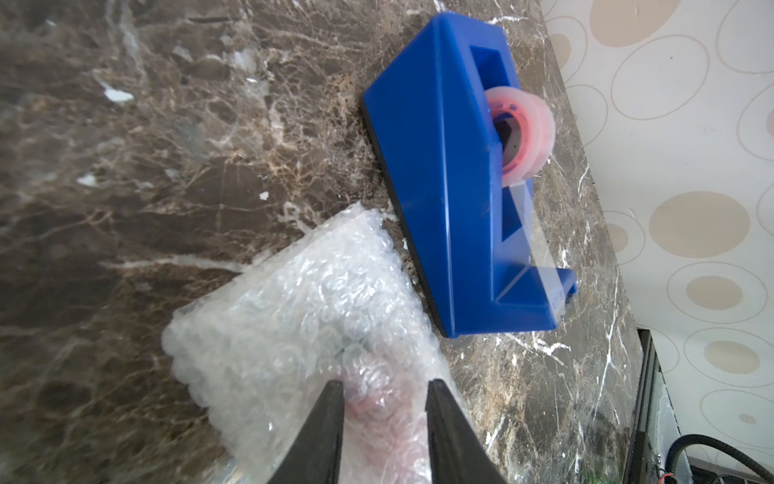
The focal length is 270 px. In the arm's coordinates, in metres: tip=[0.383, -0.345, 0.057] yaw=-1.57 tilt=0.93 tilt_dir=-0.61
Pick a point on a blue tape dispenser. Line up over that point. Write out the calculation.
Blue tape dispenser: at (460, 188)
Spot straight below the gripper: (384, 395)
Error right in the picture: about 0.043 m
Error up in the picture: about 0.082 m
Picture right, in the arm's axes = (cos(yaw), sin(yaw)) = (cos(-1.57), sin(-1.57)) = (0.001, -1.000)
Picture up, in the arm's axes = (-sin(yaw), cos(yaw)) = (1.000, 0.001)
Move = error right * picture right + error up * picture up = 0.043 * (0.001, -1.000) + 0.082 * (1.000, 0.001) = (0.082, -0.043) m
New position = tip + move = (0.383, -0.345) + (0.082, -0.043) = (0.465, -0.388) m
Length of the move = sqrt(0.082^2 + (-0.043)^2) = 0.093 m
Lined up before the move (within 0.02 m)? 0.093 >= 0.02, so no
